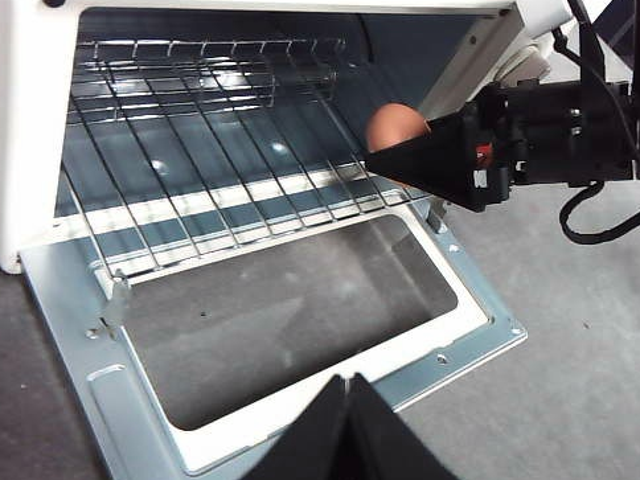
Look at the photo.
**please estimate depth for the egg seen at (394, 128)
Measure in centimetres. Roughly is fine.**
About 40cm.

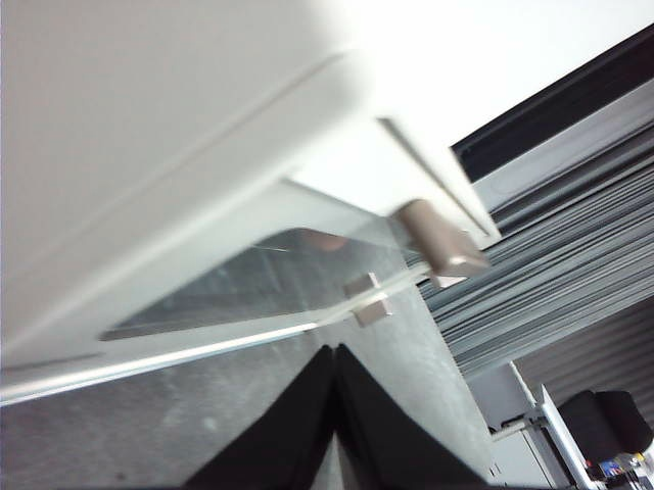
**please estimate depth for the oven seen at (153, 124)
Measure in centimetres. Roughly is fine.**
About 10cm.

